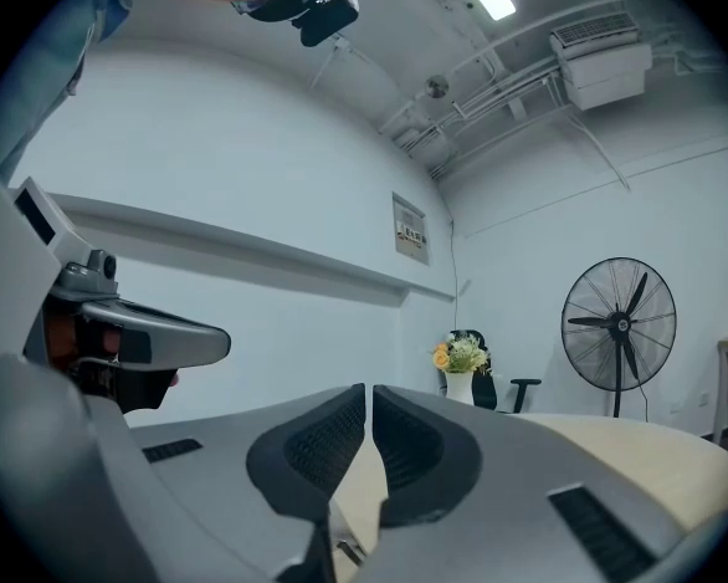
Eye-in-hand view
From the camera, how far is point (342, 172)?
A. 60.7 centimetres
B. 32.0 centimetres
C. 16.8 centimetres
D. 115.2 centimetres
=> D
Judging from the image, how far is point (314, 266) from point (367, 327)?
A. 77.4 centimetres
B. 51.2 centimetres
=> B
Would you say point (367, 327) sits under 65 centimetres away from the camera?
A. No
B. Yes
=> A
